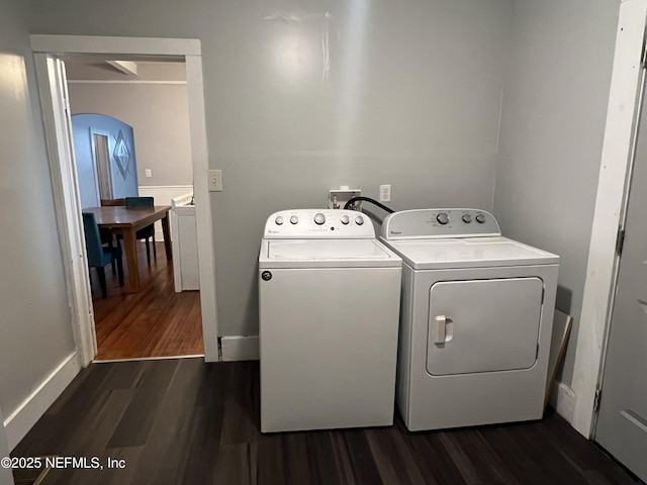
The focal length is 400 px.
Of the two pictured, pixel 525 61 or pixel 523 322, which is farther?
pixel 525 61

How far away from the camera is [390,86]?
2.28 metres

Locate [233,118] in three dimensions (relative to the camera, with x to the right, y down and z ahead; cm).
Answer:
(-50, -68, 221)

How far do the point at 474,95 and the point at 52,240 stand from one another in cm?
248

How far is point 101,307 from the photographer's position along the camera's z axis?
3398mm

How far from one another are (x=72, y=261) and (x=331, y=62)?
1810mm

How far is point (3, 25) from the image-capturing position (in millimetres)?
1739

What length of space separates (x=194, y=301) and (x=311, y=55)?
91.7 inches

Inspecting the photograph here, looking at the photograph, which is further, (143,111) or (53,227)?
(143,111)

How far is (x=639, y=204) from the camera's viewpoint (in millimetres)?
1512

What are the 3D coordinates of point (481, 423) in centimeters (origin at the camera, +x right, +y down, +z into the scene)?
(73, 84, 185)

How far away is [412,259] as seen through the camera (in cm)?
171

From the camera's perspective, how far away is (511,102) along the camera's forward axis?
2287 millimetres

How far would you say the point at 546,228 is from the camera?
6.66 ft

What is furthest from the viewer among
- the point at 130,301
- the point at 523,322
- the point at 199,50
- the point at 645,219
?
the point at 130,301

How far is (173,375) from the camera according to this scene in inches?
90.5

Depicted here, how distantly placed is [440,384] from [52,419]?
1824 millimetres

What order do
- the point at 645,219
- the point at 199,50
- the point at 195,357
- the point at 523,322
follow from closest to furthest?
the point at 645,219 → the point at 523,322 → the point at 199,50 → the point at 195,357

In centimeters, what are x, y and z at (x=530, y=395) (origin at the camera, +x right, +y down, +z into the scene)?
(96, 71, 185)

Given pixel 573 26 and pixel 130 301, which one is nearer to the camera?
pixel 573 26

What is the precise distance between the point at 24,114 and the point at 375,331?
193cm

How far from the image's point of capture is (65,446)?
67.9 inches

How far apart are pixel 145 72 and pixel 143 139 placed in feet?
3.19
